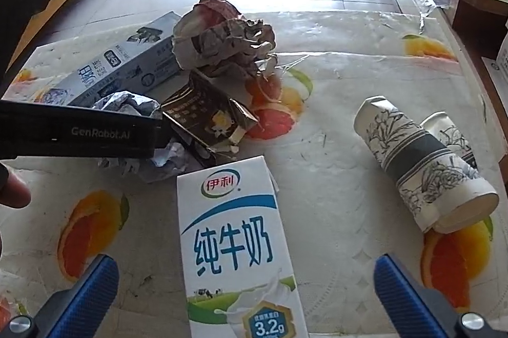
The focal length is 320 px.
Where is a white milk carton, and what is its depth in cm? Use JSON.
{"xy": [238, 261], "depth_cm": 14.1}
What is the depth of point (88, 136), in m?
0.12
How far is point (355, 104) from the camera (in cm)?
22.7
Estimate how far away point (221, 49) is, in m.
0.22
